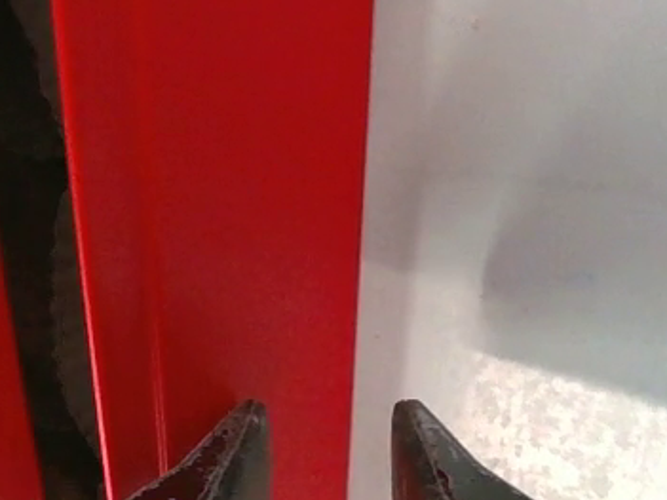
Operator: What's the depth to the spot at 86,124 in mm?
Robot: 105mm
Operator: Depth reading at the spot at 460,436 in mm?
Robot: 164mm
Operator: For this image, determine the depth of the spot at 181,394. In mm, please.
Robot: 129mm
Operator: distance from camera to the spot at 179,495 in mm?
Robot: 97mm
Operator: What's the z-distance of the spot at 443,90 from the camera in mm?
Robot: 145mm
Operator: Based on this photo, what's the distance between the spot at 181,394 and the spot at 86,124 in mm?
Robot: 46mm
